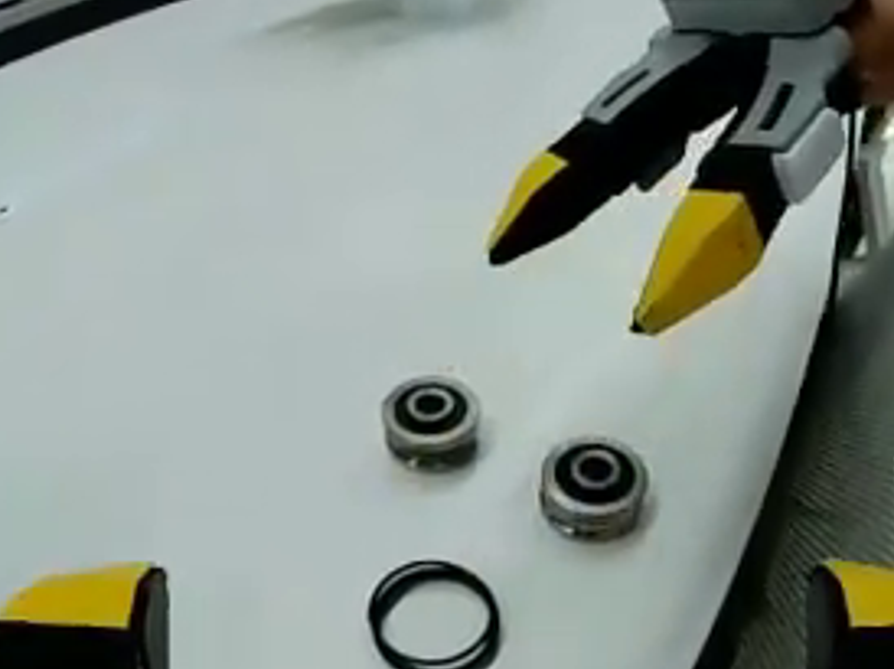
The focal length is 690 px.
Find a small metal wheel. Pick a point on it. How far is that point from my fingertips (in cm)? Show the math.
Where the fingertips would meet: at (538, 584), depth: about 11.6 cm
Small metal wheel: at (598, 484), depth: about 25.9 cm
Forward = object depth - fingertip depth = 25.9 - 11.6 = 14.3 cm
Right of the fingertips: about 2.7 cm
Down from the fingertips: about 2.9 cm
Distance = sqrt(forward^2 + right^2 + down^2) = sqrt(14.3^2 + 2.7^2 + 2.9^2) = 14.8 cm
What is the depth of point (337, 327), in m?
0.364
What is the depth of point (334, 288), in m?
0.395
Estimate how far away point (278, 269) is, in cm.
40.9
